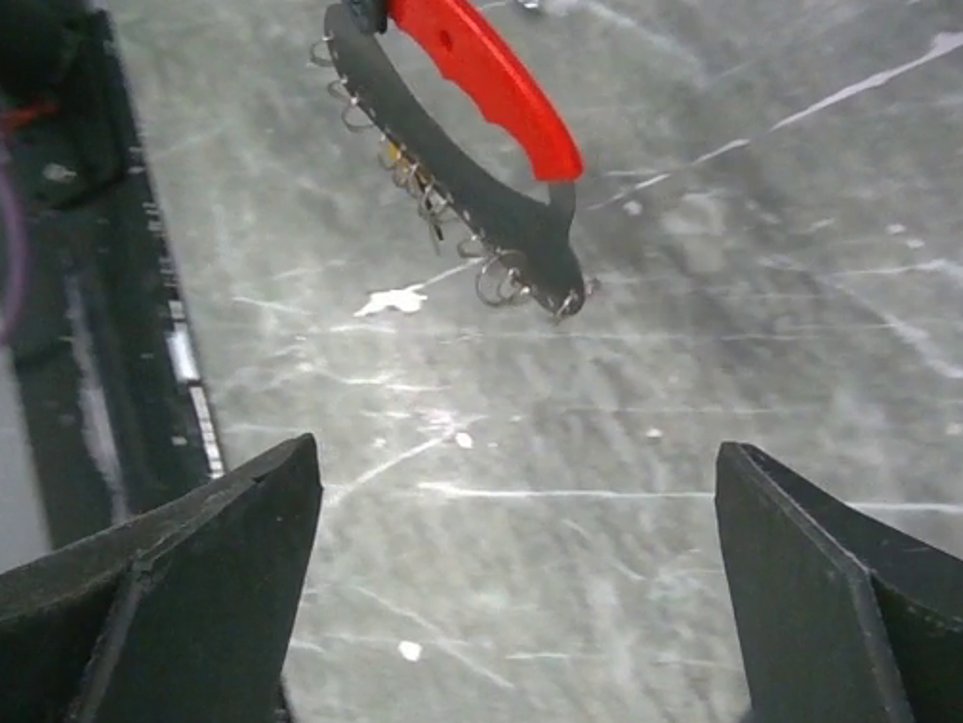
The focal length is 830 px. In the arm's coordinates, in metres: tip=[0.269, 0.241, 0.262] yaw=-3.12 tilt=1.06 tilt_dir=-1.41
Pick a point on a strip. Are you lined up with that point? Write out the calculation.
Strip: at (481, 39)
Spot straight below the gripper: (667, 486)
Error right in the picture ≈ -0.030 m
Error up in the picture ≈ 0.124 m
Picture right, in the arm's axes = (cos(yaw), sin(yaw)) = (cos(-3.12), sin(-3.12)) = (-1.000, -0.022)
Picture up, in the arm's axes = (-sin(yaw), cos(yaw)) = (0.022, -1.000)
Move = error right × picture right + error up × picture up = -0.030 × (-1.000, -0.022) + 0.124 × (0.022, -1.000) = (0.033, -0.123) m
Goal = tip + move = (0.269, 0.241) + (0.033, -0.123) = (0.302, 0.118) m
Length of the move = √(0.033² + (-0.123)²) = 0.127 m
Lined up (within 0.02 m)? 0.127 ≥ 0.02, so no
